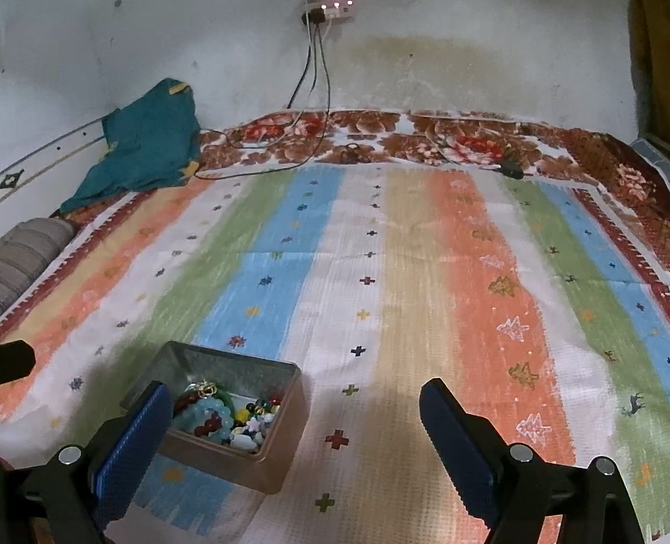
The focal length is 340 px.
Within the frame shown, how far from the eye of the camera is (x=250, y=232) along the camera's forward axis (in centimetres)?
57.2

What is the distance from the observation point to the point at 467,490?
0.072 metres

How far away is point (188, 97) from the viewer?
1034mm

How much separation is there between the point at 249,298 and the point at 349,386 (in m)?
0.192

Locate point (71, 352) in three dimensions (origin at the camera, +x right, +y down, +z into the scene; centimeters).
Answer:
(-35.8, 10.5, 34.2)

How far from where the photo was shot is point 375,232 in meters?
0.533

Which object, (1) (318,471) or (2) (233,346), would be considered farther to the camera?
(2) (233,346)

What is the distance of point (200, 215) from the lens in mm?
651

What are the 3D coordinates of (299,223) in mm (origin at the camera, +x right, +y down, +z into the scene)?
(-61, -85, 582)

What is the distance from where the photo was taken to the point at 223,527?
0.601ft

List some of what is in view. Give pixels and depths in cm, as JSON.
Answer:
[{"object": "tin", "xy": [270, 475], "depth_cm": 20.4}]

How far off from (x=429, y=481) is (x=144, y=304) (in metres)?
0.423

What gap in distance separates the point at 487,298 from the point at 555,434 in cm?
19.7

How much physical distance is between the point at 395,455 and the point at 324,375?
0.112 metres

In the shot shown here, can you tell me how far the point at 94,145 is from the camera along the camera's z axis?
992mm

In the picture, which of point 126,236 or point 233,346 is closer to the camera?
point 233,346

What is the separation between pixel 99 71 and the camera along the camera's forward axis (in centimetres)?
96.2

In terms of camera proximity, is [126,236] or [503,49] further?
[503,49]
